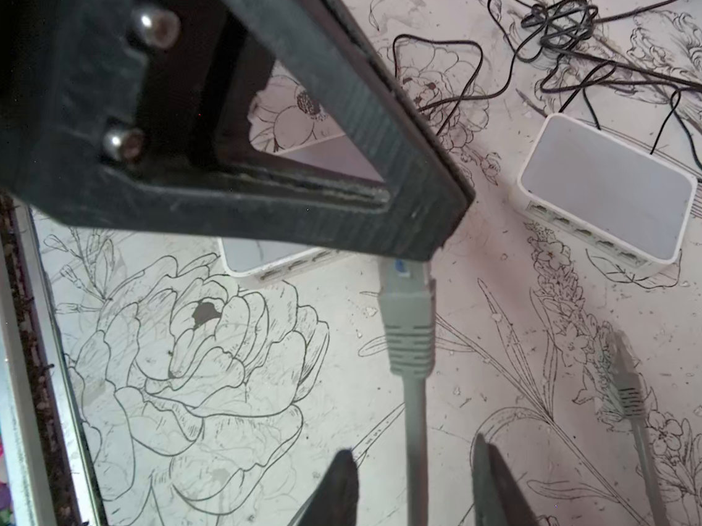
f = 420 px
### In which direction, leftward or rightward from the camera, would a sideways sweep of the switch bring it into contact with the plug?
leftward

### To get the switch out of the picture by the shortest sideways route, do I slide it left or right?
right

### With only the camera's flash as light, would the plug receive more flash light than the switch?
yes

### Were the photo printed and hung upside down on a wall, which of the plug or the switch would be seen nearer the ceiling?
the plug

